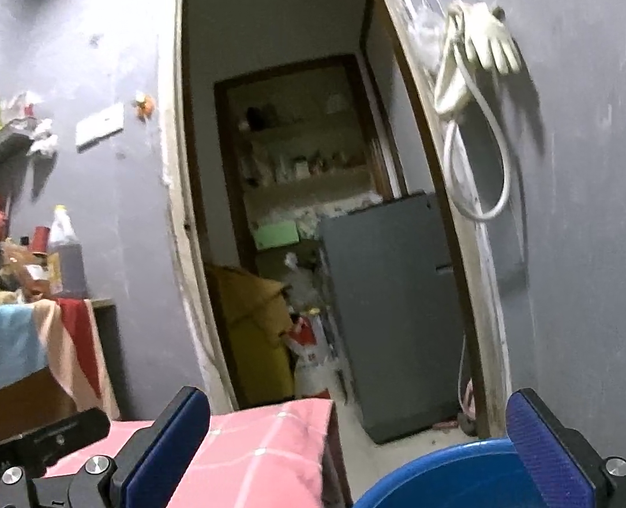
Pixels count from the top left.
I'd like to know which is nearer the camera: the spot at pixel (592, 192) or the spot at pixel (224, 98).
spot at pixel (592, 192)
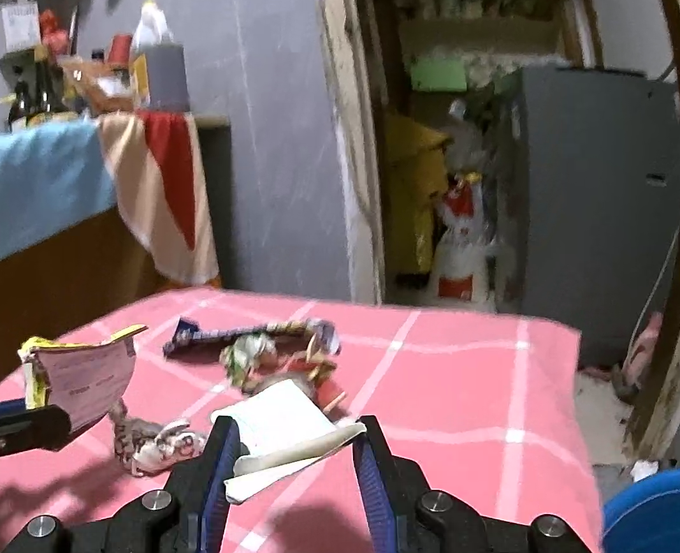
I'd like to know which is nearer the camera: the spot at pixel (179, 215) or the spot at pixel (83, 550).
spot at pixel (83, 550)
